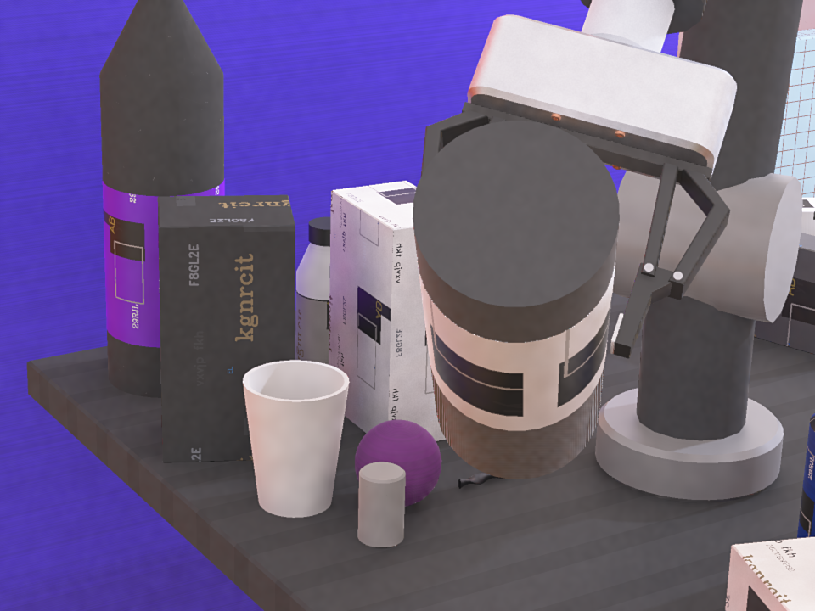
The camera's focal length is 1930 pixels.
From the viewpoint of this photo, the cup at (295, 434) is one hundred twenty-two centimetres away.
From the viewpoint, the box at (221, 316) is farther than the bottle at (516, 293) by approximately forty-eight centimetres.
In this image, the depth of the cylinder at (381, 505) is roughly one hundred twenty centimetres.
Out of the spot at (119, 374) and the spot at (609, 592), closest to the camera is the spot at (609, 592).
In camera coordinates, the spot at (286, 237) has a depth of one hundred twenty-seven centimetres.
The distance separating the spot at (609, 592) and the cup at (295, 434) is roughly twenty-two centimetres.
The distance from the camera to the spot at (127, 322) is one hundred forty-one centimetres.
